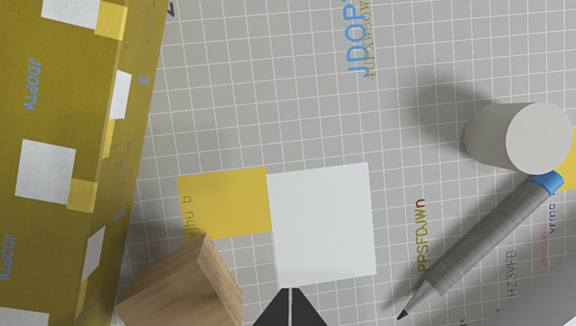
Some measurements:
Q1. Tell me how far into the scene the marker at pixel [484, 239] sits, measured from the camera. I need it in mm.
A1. Somewhere near 184 mm.

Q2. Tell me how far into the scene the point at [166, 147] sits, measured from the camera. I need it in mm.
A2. Somewhere near 171 mm.

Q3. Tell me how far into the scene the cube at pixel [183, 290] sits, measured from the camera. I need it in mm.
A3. Somewhere near 144 mm.

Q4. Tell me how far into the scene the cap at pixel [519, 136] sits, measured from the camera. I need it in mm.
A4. Somewhere near 157 mm.

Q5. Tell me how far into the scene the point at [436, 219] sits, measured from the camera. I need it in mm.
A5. Somewhere near 191 mm.

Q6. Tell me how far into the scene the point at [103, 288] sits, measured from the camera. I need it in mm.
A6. Somewhere near 154 mm.

